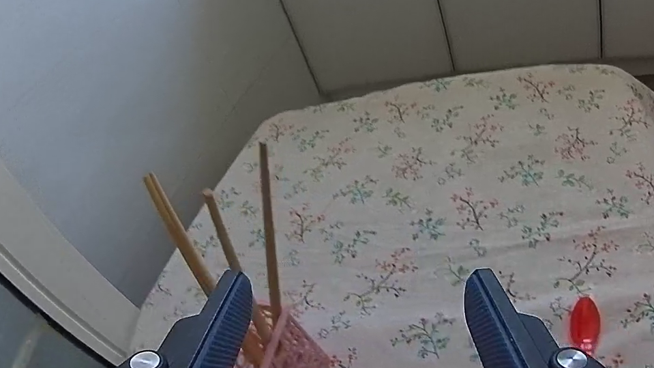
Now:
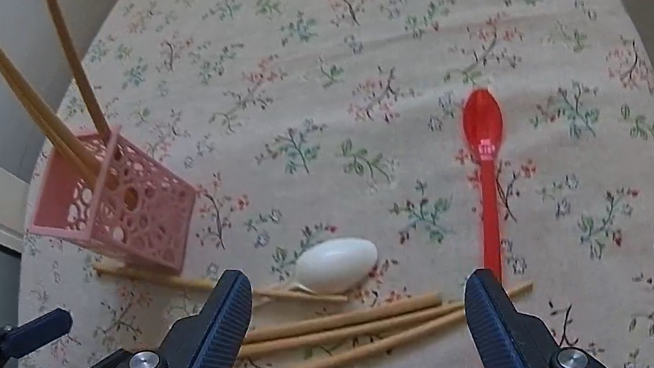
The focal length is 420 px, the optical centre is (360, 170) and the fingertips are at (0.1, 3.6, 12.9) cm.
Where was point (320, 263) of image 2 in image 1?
out of view
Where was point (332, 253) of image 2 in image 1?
out of view
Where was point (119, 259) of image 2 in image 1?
out of view
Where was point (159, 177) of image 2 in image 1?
[293, 340]
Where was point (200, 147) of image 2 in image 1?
[335, 322]
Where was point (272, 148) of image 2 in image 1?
[406, 334]
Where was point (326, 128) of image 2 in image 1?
[455, 322]
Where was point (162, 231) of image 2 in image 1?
out of view
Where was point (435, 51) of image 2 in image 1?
[547, 260]
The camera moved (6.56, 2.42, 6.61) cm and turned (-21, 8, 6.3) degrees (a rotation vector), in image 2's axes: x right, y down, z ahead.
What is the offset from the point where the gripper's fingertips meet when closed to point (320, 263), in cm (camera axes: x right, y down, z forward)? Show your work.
Match in image 1: out of view, so can't triangulate
Depth ≈ 25.9 cm
Right of the camera = (x - centre x) × depth / focal length = (320 - 360) × 25.9 / 420 = -2.5 cm
Down from the camera = (y - centre y) × depth / focal length = (263 - 170) × 25.9 / 420 = 5.7 cm
Offset = (right, down, depth) - fingertips = (-2.5, 5.7, 25.9) - (0.1, 3.6, 12.9) = (-2.6, 2.1, 13.0) cm
Would closing now pinch that exact spot? no
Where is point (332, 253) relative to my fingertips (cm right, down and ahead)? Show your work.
Match in image 1: out of view, so can't triangulate
Depth ≈ 26.1 cm
Right of the camera ≈ -1.8 cm
Down from the camera ≈ 5.3 cm
Offset = (right, down, depth) - fingertips = (-1.8, 5.3, 26.1) - (0.1, 3.6, 12.9) = (-1.9, 1.7, 13.2) cm
Would closing now pinch that exact spot? no
